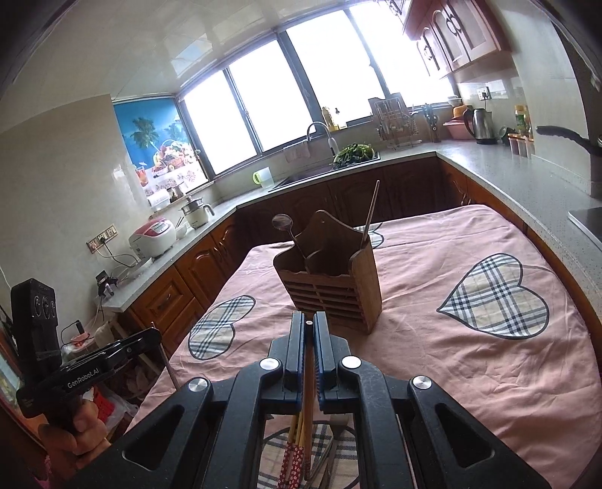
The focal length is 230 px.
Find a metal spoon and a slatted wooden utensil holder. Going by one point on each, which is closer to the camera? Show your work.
Metal spoon: pixel (281, 221), depth ≈ 39.3 cm
Slatted wooden utensil holder: pixel (335, 281), depth ≈ 32.0 cm
Depths: 32.0 < 39.3
Closer to the camera: slatted wooden utensil holder
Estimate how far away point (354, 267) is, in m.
0.30
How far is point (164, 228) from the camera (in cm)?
124.4
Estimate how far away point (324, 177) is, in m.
1.37
